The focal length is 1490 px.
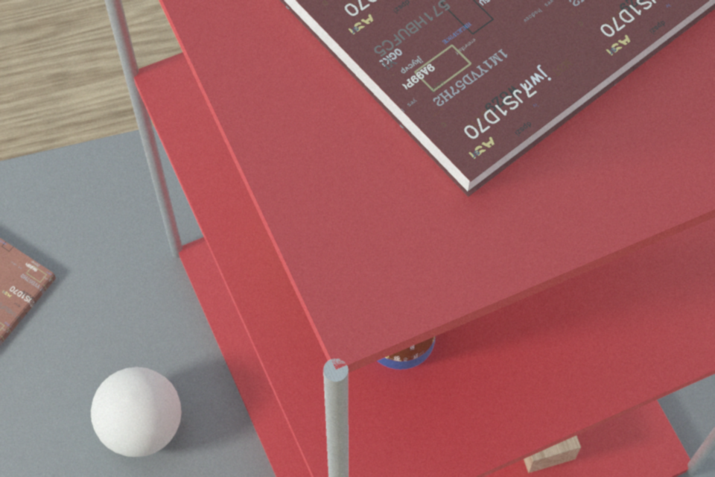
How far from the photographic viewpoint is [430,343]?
0.914 metres

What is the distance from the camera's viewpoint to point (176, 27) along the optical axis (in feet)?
2.264

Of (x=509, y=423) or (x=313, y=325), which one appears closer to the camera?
(x=313, y=325)

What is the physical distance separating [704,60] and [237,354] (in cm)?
64.0

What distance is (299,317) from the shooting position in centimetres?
94.2

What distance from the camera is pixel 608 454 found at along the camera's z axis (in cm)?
120.6

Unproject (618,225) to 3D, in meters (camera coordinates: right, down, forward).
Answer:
(0.114, -0.006, 0.648)

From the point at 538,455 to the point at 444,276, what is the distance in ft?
1.853

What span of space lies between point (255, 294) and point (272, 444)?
0.291 meters

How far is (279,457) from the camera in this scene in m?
1.204

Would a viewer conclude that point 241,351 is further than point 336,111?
Yes

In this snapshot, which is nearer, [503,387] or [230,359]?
[503,387]

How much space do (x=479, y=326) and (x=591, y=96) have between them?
29.4 centimetres

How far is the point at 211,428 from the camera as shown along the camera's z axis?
4.019ft

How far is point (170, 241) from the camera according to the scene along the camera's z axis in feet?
4.130

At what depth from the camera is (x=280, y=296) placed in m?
0.948

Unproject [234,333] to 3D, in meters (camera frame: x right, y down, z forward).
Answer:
(-0.103, 0.080, 1.249)
